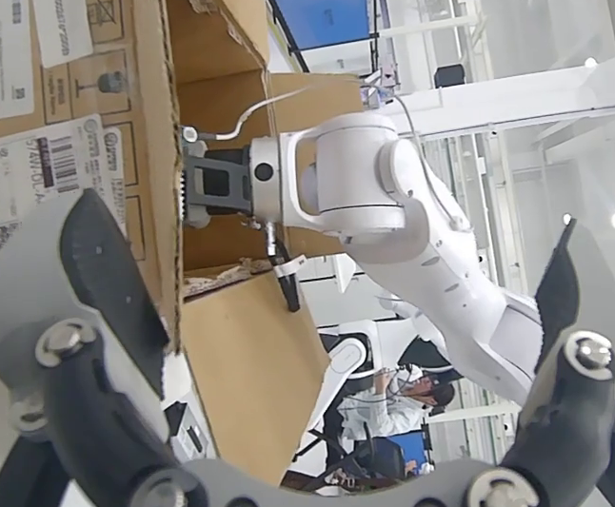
Ranking the box located at column 1, row 77 and the spot at pixel column 323, row 10 by depth, the farther comes out as the spot at pixel column 323, row 10.
The spot at pixel column 306, row 54 lies at roughly 5.3m from the camera.
Relative to the camera, the spot at pixel column 381, row 243 sits at a depth of 0.4m.
The distance from the camera to the spot at pixel column 368, row 47 comes out to 5.3m.
Straight-line distance, the box located at column 1, row 77 to the spot at pixel column 323, row 10: 4.4m.
The vector from the spot at pixel column 486, row 184 to the spot at pixel column 368, row 47 has a length of 2.8m.
The distance between the lens and the spot at pixel column 69, row 30 is 0.2m.
The spot at pixel column 486, row 184 is at a depth of 6.6m.
